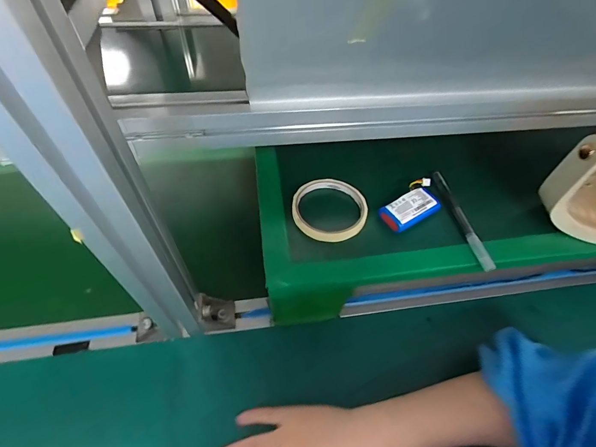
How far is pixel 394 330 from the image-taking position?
41.5 cm

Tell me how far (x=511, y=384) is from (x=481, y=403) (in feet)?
0.107

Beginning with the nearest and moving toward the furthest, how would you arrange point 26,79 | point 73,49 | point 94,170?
point 26,79 → point 73,49 → point 94,170

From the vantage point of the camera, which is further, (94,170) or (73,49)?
(94,170)

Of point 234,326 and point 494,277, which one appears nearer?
point 234,326

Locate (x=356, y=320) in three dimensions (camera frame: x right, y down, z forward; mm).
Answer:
(75, 127, 416)

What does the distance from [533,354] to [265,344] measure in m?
0.287

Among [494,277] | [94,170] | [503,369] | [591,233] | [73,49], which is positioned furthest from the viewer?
[494,277]

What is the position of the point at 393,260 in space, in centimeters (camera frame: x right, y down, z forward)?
(10.6, 4.1, 35.4)

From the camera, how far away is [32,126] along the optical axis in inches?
5.69

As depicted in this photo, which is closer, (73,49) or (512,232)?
(73,49)

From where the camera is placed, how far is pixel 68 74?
14.3 cm

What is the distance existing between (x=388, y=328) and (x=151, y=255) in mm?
310

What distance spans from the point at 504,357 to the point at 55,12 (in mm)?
433

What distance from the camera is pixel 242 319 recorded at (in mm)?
410

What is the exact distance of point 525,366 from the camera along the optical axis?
311mm

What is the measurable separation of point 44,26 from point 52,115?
3.5cm

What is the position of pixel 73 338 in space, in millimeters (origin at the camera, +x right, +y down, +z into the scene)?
(-268, 138, 383)

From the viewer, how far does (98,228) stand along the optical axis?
20.7cm

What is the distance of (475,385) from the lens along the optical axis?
32.0cm

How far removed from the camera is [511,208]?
0.419m

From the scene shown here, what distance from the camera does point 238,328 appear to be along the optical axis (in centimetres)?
40.2

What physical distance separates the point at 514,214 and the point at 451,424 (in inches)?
10.78
